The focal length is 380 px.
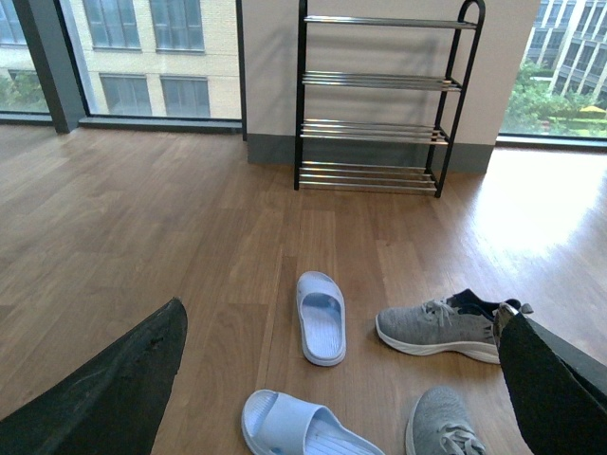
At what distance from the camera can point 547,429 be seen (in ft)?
0.257

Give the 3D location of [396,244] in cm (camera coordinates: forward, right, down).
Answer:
(101.0, 25.1, 3.2)

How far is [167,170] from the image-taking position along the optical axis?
143.2 centimetres

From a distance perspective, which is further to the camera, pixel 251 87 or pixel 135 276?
pixel 251 87

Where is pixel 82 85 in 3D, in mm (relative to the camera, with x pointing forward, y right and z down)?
(1761, -1039, -688)

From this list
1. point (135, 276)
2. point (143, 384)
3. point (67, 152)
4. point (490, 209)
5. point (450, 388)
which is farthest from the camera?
point (67, 152)

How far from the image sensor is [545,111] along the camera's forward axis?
181.2 cm

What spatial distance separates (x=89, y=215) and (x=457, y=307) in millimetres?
1044

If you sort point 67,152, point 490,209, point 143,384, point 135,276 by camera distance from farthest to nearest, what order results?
1. point 67,152
2. point 490,209
3. point 135,276
4. point 143,384

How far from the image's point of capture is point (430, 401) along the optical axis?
57.6cm

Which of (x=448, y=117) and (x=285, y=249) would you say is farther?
(x=448, y=117)

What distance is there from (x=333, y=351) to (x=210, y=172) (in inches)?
37.29

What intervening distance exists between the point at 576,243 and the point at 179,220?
111.5 centimetres

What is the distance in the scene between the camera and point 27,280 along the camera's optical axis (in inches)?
34.07

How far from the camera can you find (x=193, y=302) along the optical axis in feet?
2.668

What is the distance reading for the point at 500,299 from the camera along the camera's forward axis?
844 millimetres

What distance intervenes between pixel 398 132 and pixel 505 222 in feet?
1.621

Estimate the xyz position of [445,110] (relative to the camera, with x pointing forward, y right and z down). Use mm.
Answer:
(1337, 505, -432)

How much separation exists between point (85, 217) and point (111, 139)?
761 millimetres

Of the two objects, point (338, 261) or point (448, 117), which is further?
point (448, 117)

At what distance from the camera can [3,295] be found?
2.690ft

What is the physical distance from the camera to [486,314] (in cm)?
69.0

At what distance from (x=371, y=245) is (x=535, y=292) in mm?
395
